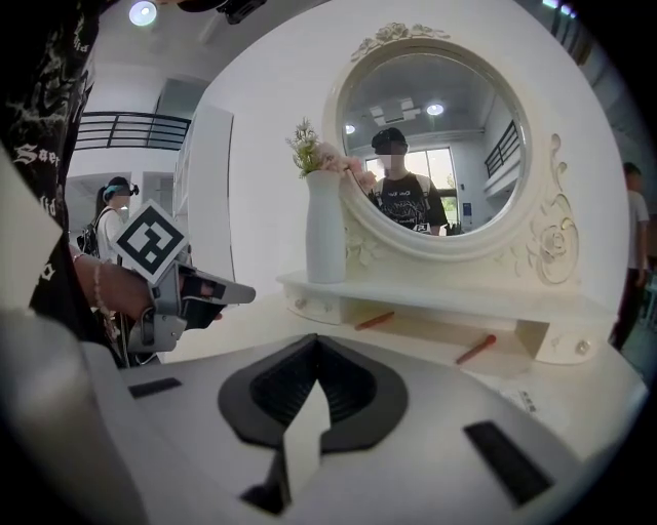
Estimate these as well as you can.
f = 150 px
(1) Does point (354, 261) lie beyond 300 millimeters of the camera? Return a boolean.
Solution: true
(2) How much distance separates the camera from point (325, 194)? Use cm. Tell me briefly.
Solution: The estimated depth of point (325, 194) from the camera is 30 centimeters.
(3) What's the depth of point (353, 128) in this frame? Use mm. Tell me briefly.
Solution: The estimated depth of point (353, 128) from the camera is 340 millimeters.
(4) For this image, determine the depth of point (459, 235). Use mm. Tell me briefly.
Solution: Point (459, 235) is at a depth of 248 millimeters.
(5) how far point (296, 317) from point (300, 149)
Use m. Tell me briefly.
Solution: The distance of point (296, 317) from point (300, 149) is about 0.37 meters.
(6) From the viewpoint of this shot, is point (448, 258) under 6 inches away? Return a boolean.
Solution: false
